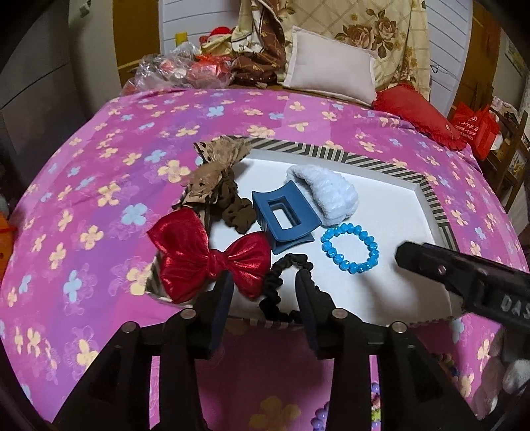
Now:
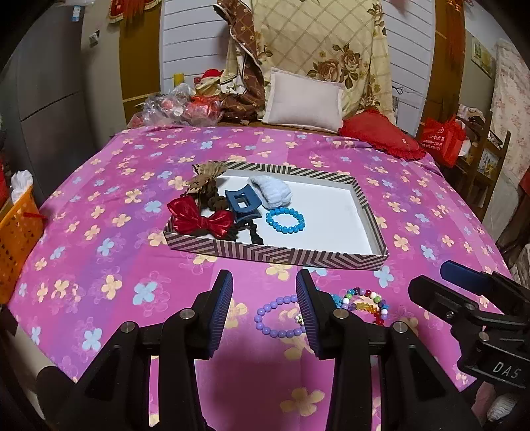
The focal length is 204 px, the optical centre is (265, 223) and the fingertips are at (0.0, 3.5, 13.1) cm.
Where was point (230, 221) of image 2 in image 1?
[265, 256]
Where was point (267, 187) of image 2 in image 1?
[323, 189]
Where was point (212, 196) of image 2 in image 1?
[230, 204]
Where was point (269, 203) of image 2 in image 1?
[327, 218]
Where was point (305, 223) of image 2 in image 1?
[379, 252]
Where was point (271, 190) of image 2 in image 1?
[331, 196]
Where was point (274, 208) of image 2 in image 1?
[334, 225]
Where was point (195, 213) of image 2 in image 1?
[202, 244]
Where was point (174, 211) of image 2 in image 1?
[163, 246]
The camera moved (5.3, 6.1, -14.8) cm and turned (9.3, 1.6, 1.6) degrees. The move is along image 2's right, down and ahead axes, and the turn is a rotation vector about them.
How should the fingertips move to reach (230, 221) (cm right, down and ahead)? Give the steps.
Match in image 1: (265, 256)
Lens distortion: small
Corrected for the turn = (265, 256) rotated by (-9.3, -1.6, -1.6) degrees = (261, 291)
Disparity in y = 291 − 221 = 70 px
Pixels from centre = 291 − 223 = 68 px
Depth = (focal length × move down − pixels from centre × move ahead) ÷ disparity = (204 × 6.1 − 68 × (-14.8)) ÷ 70 = (1244.4 − (-1006.4)) ÷ 70 = 2250.8 ÷ 70 = 32.2 cm
Right of the camera = (x − centre x) × depth ÷ focal length = (230 − 265) × 32.2 ÷ 204 = -5.5 cm
Down from the camera = (y − centre y) × depth ÷ focal length = (221 − 223) × 32.2 ÷ 204 = -0.3 cm
From the fingertips = (right, down, depth) − fingertips = (-5.5, -0.3, 32.2) − (0.0, 3.5, 13.1) = (-5.5, -3.8, 19.1) cm
Would closing now pinch that exact spot? no
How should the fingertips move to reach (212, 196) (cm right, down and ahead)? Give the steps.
Match in image 1: (230, 204)
Lens distortion: small
Corrected for the turn = (230, 204) rotated by (-9.3, -1.6, -1.6) degrees = (224, 238)
Disparity in y = 238 − 196 = 42 px
Pixels from centre = 238 − 223 = 15 px
Depth = (focal length × move down − pixels from centre × move ahead) ÷ disparity = (204 × 6.1 − 15 × (-14.8)) ÷ 42 = (1244.4 − (-222)) ÷ 42 = 1466.4 ÷ 42 = 34.9 cm
Right of the camera ≈ -9.3 cm
Down from the camera ≈ -4.7 cm
From the fingertips = (right, down, depth) − fingertips = (-9.3, -4.7, 34.9) − (0.0, 3.5, 13.1) = (-9.3, -8.2, 21.8) cm
Would closing now pinch that exact spot? no
